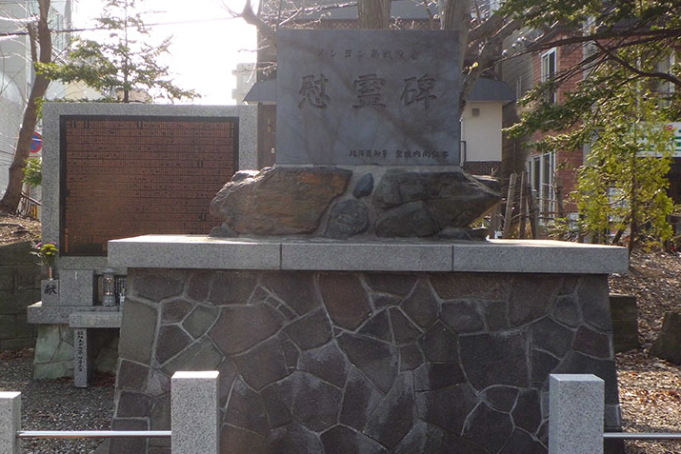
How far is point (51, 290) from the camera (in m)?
10.062
